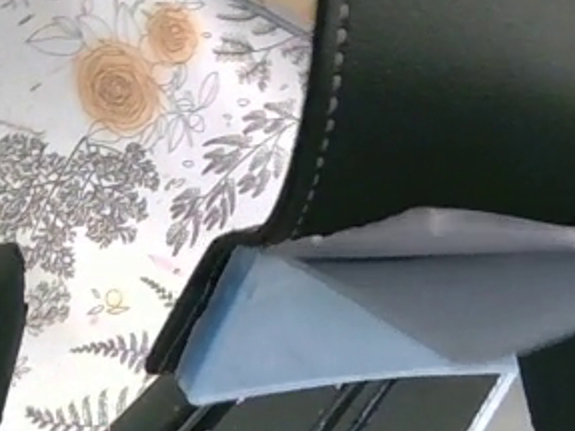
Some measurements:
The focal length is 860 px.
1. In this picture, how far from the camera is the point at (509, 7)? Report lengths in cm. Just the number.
11.7
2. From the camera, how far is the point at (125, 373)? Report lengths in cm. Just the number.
35.5
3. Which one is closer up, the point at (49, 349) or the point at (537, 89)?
point at (537, 89)
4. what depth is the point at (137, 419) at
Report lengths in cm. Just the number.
35.8
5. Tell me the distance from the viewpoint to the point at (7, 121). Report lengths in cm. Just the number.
33.6
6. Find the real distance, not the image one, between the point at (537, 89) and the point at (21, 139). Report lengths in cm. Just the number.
26.0
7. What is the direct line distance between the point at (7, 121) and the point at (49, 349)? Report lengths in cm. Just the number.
9.1
